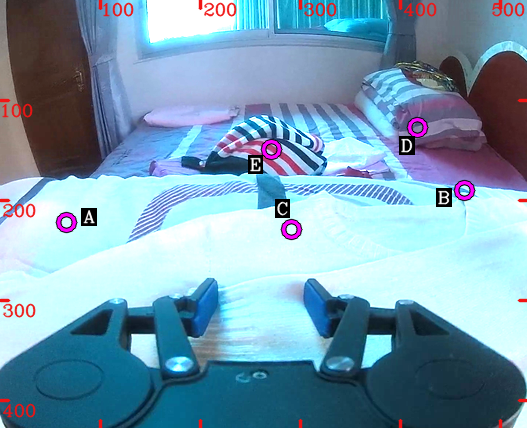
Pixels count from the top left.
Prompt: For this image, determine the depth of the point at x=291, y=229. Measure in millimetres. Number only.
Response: 202

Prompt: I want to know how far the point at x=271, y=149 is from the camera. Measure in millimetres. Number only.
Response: 665

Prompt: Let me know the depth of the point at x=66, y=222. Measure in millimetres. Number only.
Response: 222

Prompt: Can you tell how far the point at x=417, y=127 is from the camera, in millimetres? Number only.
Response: 999

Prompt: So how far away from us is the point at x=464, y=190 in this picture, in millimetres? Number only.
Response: 268

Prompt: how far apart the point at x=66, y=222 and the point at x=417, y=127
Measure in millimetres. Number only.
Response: 1226

